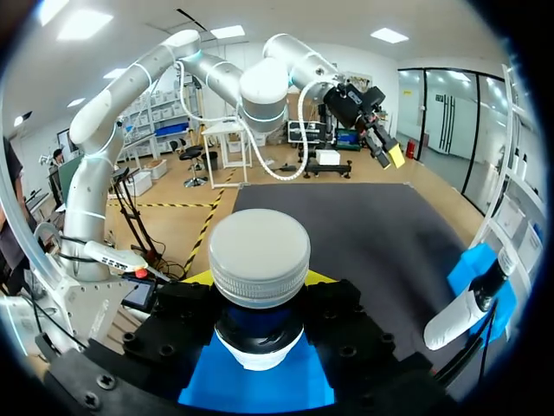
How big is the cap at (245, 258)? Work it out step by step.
Actual span ≈ 4.1 cm
Edges: (209, 258), (308, 258)
Apparent span = 308 − 209 = 99 px
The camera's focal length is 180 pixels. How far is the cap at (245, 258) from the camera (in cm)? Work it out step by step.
Distance from the camera = focal length × actual span ÷ apparent span = 180 × 4.1 ÷ 99 = 7.5 cm
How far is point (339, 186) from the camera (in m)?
0.584
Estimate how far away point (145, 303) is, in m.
0.581
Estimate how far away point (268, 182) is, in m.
2.291
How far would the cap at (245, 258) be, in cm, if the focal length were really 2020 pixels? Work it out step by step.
Distance from the camera = focal length × actual span ÷ apparent span = 2020 × 4.1 ÷ 99 = 83.7 cm
